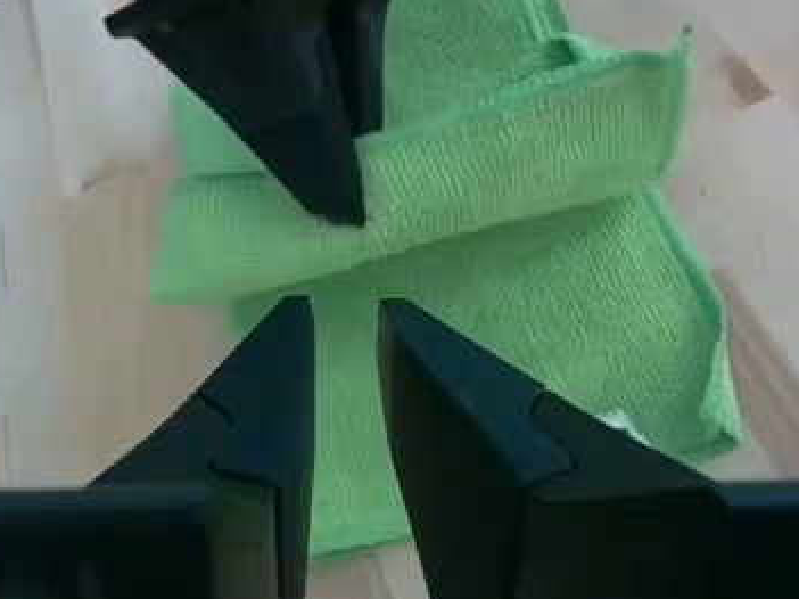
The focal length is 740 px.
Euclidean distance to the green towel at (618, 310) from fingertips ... 15.2 cm.
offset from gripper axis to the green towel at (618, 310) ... 9.1 cm to the right, then 5.6 cm down.
